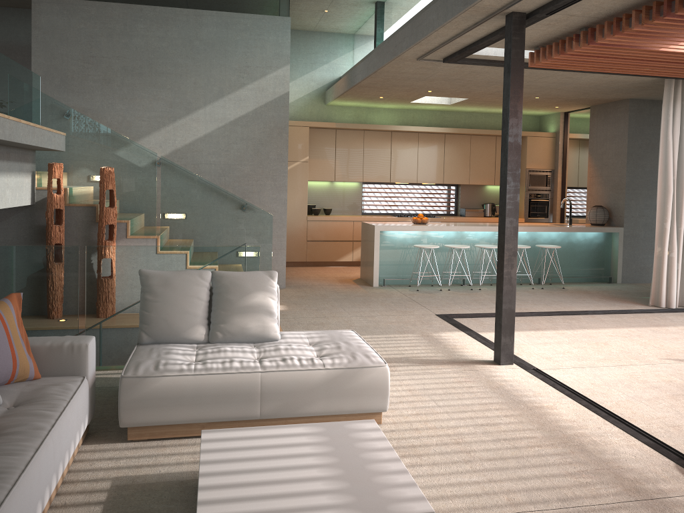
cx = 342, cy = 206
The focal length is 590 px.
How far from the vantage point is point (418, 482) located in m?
2.99

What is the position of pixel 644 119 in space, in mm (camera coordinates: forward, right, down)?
(9428, 4838, -1390)

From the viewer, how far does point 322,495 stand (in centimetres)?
238

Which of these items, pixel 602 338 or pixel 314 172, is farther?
pixel 314 172

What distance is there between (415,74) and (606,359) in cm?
419

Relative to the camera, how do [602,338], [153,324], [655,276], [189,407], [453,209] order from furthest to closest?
[453,209]
[655,276]
[602,338]
[153,324]
[189,407]

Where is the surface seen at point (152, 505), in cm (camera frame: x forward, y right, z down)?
(272, -87, 138)

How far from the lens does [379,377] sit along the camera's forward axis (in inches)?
142

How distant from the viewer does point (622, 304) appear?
7.72 metres

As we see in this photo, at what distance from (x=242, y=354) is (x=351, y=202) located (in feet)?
24.8

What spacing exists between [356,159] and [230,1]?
150 inches

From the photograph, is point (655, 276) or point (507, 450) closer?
point (507, 450)

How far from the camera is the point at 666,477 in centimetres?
310

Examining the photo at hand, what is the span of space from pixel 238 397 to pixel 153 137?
17.3 feet

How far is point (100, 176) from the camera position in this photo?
6.30 meters

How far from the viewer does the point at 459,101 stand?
10.2 m

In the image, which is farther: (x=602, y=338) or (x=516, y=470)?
(x=602, y=338)

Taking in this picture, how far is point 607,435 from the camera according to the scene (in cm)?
361

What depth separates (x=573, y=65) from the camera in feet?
20.0

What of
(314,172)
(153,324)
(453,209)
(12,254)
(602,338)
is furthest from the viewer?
(453,209)

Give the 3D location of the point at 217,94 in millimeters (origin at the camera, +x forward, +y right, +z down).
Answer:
(8034, -1695, -1530)

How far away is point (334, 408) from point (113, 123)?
565 cm

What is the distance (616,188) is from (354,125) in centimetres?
450
